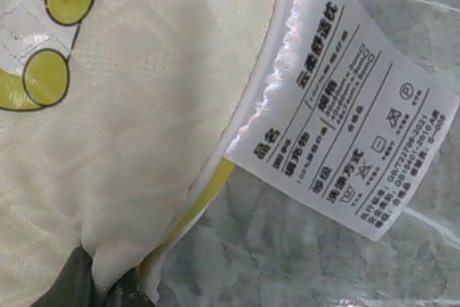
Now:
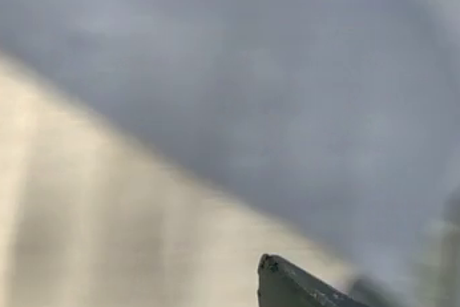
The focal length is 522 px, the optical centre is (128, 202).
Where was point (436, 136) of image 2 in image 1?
out of view
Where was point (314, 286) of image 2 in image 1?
on the gripper
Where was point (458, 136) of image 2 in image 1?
out of view
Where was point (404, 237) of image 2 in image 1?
out of view
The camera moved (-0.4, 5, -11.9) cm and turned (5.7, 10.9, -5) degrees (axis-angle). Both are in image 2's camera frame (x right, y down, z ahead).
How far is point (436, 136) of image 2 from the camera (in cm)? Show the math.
Match in image 1: out of view, so can't triangulate
Depth by eye ≈ 34.0 cm
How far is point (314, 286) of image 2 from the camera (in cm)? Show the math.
Match in image 1: it moves with the camera, so can't triangulate
Depth by eye ≈ 11.7 cm
